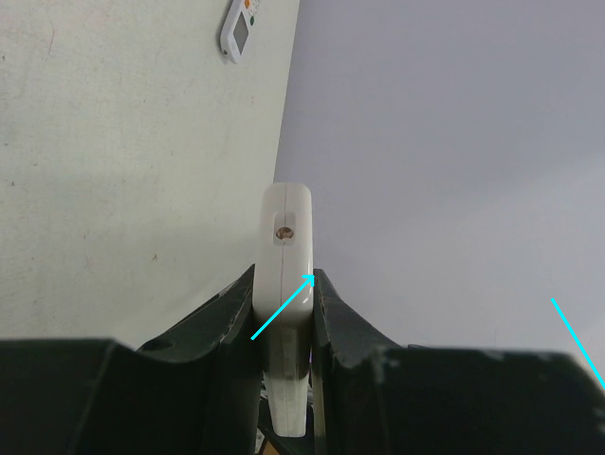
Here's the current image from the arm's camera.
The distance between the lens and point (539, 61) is 27.4 inches.
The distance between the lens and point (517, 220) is 29.3 inches.
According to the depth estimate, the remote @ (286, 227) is 4.5 inches from the camera.
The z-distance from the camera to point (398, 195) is 30.9 inches.
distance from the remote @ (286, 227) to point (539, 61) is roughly 31.4 inches
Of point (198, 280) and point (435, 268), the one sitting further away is point (435, 268).
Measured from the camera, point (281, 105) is 29.8 inches away.
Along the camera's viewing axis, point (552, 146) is 28.0 inches out.
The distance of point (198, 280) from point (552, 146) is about 27.3 inches.
